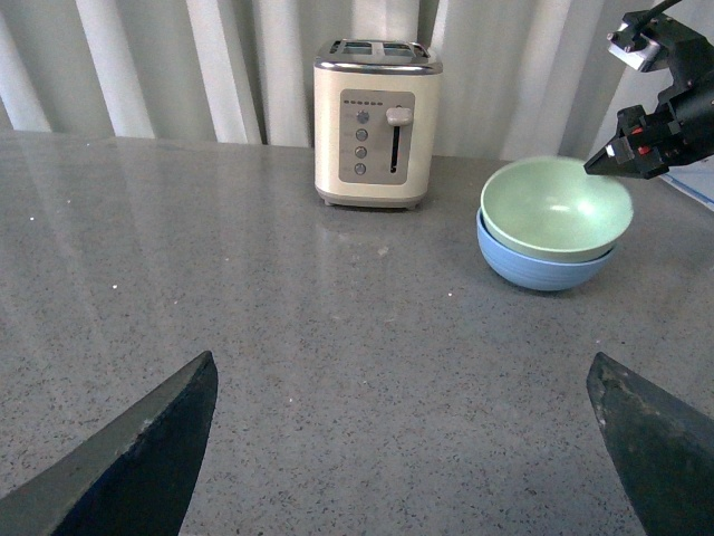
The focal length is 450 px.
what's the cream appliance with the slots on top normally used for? it's used for toasting slices of bread.
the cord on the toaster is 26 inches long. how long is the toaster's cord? 26 inches
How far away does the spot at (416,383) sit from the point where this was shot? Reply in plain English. Maybe 33.8 cm.
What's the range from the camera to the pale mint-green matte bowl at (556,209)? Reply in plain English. It's roughly 49.3 cm from the lens.
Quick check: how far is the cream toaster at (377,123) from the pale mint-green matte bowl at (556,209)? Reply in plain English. Roughly 22.3 cm in a straight line.
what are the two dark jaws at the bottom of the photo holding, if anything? they're open and not holding anything.
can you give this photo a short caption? toaster and stacked bowls on a grey speckled table
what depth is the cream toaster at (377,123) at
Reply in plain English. Its depth is about 51.5 cm.
